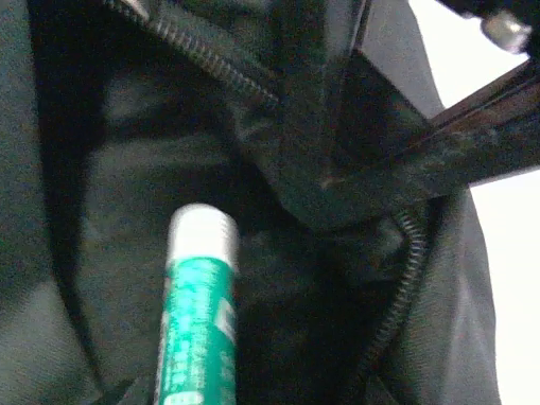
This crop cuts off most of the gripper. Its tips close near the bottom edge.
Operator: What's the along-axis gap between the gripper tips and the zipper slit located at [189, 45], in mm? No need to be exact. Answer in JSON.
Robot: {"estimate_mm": 23}
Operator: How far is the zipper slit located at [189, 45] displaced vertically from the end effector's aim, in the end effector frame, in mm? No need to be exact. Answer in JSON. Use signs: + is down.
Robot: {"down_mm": -74}
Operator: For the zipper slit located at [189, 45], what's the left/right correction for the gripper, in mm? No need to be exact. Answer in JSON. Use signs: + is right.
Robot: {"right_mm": -14}
